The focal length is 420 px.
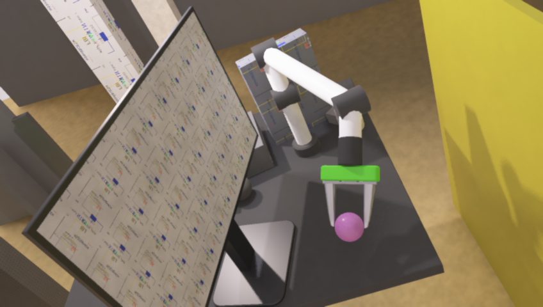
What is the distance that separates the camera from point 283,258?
0.923 metres

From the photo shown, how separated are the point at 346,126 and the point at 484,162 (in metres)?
0.606

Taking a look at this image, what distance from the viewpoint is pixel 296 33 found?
44.18 inches

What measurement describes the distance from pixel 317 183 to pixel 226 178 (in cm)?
28.9

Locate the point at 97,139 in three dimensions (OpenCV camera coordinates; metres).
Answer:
(-0.236, -0.020, 0.563)

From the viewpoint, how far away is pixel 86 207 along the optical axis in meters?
0.524

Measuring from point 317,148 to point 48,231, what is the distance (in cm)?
80.0

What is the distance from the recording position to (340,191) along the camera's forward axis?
1022 mm

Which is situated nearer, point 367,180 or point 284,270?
point 367,180

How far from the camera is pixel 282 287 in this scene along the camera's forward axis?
868 mm

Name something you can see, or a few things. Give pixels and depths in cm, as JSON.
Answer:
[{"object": "monitor", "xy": [168, 193], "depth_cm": 68.5}, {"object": "ball", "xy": [349, 227], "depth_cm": 79.3}]

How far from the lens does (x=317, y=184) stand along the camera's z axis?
1072 millimetres

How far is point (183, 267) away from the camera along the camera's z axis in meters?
0.690

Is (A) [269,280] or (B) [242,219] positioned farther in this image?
(B) [242,219]

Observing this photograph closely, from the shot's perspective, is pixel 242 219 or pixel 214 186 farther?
pixel 242 219

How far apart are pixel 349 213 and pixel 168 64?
44.4cm

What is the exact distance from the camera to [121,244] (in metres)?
0.569

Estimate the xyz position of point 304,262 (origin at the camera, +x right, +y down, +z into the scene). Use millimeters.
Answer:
(72, 238, 906)
